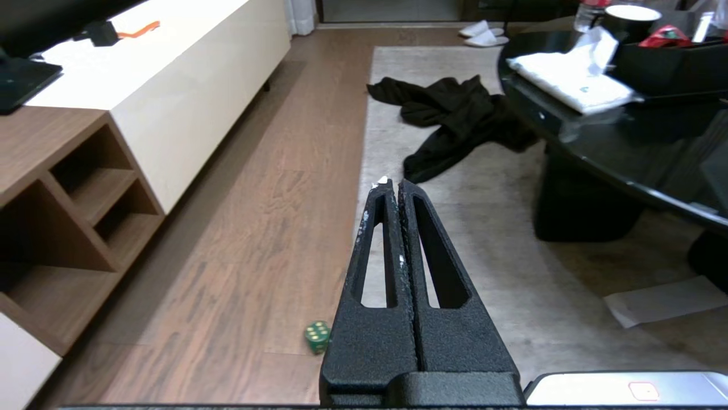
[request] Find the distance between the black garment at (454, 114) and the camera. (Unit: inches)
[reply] 49.9 in
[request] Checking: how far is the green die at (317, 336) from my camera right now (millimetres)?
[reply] 744 mm
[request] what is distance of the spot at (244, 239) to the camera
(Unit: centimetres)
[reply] 100.7 cm
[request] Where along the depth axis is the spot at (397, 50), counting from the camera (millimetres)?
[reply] 1938 mm
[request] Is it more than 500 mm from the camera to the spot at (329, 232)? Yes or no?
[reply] yes
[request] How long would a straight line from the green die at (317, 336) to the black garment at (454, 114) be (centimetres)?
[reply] 88.5 cm
